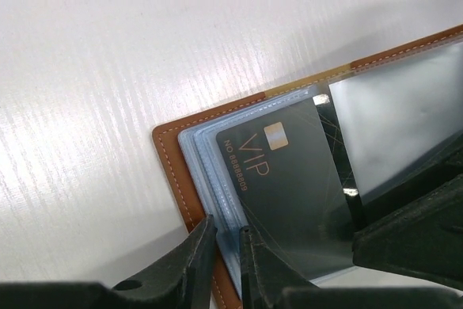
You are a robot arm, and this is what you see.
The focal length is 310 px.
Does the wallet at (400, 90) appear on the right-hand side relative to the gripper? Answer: Yes
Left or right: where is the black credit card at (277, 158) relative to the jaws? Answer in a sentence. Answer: To grasp the black credit card at (277, 158), the jaws have to slide right.
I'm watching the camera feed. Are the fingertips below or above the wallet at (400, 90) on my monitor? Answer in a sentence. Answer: The fingertips appear below the wallet at (400, 90) in the picture.
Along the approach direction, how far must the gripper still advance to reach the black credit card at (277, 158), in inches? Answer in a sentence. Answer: Projected onto the approach axis, the distance from the fingertips to the black credit card at (277, 158) comes to 1.0 in.
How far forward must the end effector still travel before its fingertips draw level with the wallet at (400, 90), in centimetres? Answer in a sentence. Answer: To be level with the wallet at (400, 90), the gripper must still advance 5.3 cm.
